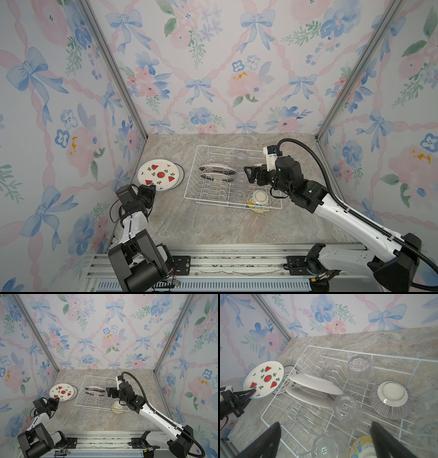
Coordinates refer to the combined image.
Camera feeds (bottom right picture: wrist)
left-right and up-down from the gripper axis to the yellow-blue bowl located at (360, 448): Right: 8.7 centimetres; down: 17.2 centimetres
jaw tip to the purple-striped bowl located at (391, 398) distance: 23.1 centimetres
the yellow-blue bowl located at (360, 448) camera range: 23.3 centimetres
